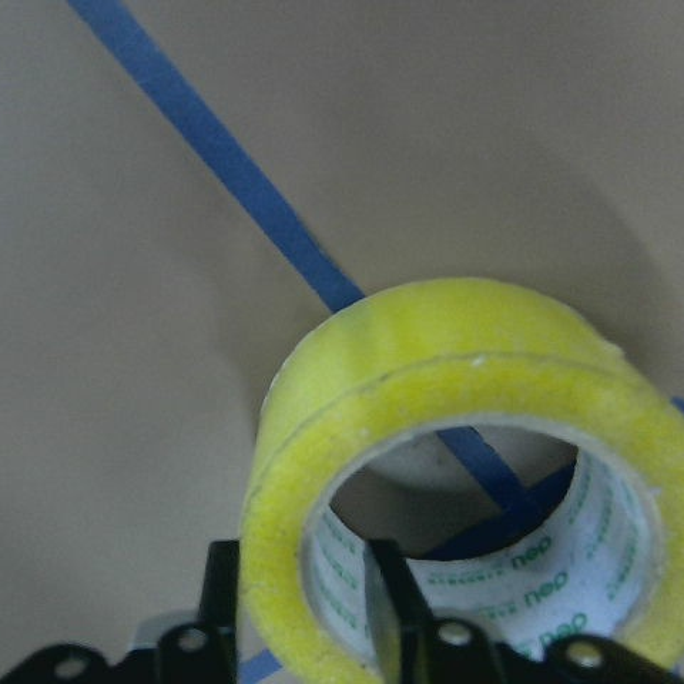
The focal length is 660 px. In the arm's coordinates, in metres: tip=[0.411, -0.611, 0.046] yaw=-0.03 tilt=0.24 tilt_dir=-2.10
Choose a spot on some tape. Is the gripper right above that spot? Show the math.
Tape: pixel (419, 359)
Where the gripper would land: (304, 585)
Error right in the picture ≈ 0.023 m
Error up in the picture ≈ 0.061 m
Picture right, in the arm's axes = (cos(yaw), sin(yaw)) = (cos(-0.03), sin(-0.03)) = (1.000, -0.030)
Picture up, in the arm's axes = (-sin(yaw), cos(yaw)) = (0.030, 1.000)
Move = error right · picture right + error up · picture up = 0.023 · (1.000, -0.030) + 0.061 · (0.030, 1.000) = (0.025, 0.060) m
Goal = tip + move = (0.411, -0.611) + (0.025, 0.060) = (0.436, -0.551) m
Distance to move = √(0.025² + 0.060²) = 0.065 m
Lined up (within 0.02 m)? 0.065 ≥ 0.02, so no
